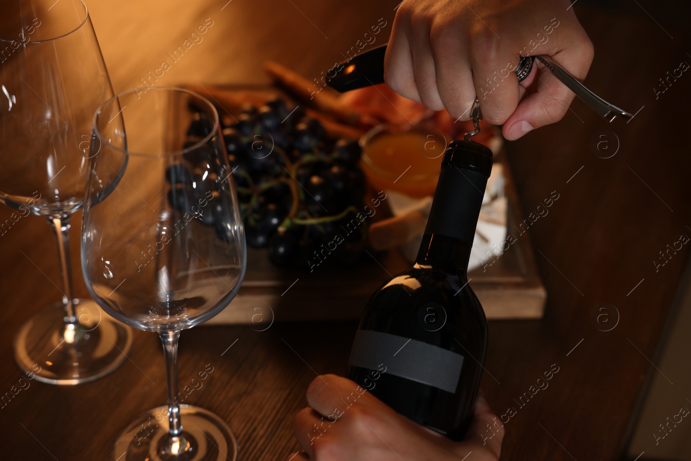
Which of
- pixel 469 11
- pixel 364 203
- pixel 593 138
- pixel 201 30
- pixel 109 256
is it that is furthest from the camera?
pixel 201 30

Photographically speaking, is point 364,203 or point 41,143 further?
point 364,203

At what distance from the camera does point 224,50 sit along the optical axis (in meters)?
1.07

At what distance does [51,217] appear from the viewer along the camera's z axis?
22.0 inches

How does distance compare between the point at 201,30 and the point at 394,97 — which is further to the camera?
the point at 201,30

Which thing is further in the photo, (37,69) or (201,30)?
(201,30)

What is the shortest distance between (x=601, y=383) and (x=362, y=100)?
0.54m

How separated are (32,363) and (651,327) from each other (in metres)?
0.69

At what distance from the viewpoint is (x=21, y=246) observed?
0.70 metres

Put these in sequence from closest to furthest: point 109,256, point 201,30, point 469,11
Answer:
point 109,256 < point 469,11 < point 201,30

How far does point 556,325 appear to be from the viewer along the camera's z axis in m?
0.66

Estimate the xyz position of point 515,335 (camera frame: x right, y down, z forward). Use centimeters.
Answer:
(19, 12, 66)

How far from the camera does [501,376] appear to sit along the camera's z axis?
61 cm

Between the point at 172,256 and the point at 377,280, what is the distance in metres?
0.30

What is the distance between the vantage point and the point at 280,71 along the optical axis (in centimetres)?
94

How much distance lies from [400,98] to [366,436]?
638 millimetres

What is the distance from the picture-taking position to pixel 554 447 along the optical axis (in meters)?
0.56

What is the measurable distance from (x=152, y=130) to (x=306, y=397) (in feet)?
0.88

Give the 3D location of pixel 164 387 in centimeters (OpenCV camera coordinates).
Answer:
(-19, 16, 59)

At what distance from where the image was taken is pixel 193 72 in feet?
3.34

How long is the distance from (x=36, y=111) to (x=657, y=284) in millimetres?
714

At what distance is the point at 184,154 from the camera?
0.38 m

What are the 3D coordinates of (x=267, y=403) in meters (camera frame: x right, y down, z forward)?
(-0.08, 0.17, 0.58)
